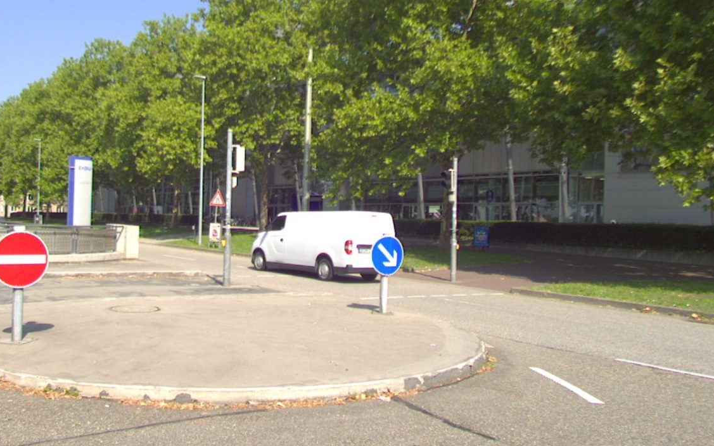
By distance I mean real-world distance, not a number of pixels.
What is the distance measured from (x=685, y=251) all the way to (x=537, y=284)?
40.3 ft

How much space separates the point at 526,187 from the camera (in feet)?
186

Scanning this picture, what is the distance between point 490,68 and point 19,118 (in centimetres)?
6145

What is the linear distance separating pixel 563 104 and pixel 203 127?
22414mm

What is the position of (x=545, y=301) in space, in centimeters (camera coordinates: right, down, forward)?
(424, 175, 1564)

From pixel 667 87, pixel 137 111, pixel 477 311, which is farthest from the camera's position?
pixel 137 111

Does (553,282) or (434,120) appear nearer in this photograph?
(553,282)

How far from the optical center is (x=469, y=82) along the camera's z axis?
22.5 metres

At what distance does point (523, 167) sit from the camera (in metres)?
49.6

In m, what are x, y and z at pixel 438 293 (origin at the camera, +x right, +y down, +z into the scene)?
(1.93, 1.68, 16.23)

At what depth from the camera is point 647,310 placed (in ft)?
47.0

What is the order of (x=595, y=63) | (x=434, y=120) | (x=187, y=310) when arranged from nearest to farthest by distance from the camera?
(x=187, y=310), (x=595, y=63), (x=434, y=120)

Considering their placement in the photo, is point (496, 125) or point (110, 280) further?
point (496, 125)

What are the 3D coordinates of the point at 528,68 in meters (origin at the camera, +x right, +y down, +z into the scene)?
(5.13, -4.60, 20.40)

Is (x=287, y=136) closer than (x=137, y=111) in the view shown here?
Yes

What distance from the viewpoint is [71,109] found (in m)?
52.1

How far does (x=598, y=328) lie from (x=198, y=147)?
2681cm

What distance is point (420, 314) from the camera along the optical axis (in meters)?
12.0

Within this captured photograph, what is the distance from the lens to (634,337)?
1062cm

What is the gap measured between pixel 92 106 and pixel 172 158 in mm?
25135

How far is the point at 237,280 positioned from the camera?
16.6m

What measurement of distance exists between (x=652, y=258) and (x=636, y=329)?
19564 mm

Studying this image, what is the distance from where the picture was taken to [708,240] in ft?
92.6
